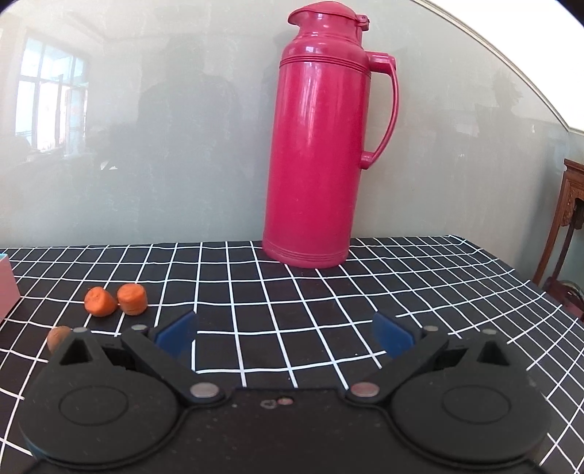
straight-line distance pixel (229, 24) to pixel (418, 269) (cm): 50
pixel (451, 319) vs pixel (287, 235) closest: pixel (451, 319)
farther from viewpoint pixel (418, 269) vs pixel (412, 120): pixel (412, 120)
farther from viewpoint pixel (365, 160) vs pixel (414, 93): pixel (414, 93)
